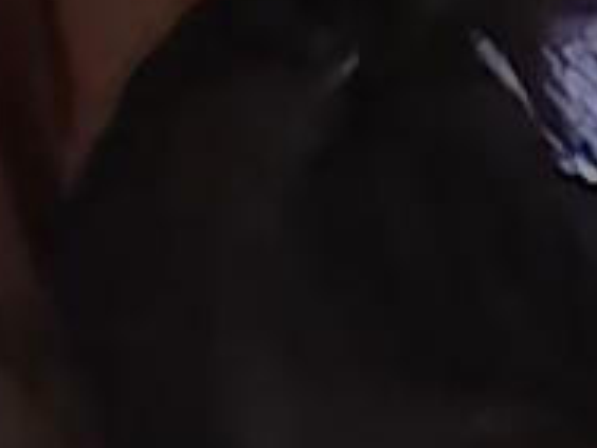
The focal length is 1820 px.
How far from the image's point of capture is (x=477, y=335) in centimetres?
96.9

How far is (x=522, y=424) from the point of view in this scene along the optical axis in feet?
3.257

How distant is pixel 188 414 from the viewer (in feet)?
3.534

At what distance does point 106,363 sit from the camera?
1097 mm

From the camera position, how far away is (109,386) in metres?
1.102

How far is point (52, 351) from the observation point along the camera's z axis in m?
1.102

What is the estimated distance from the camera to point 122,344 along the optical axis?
107.5cm

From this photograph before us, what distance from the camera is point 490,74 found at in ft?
2.847

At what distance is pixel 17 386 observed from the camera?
1.128 metres
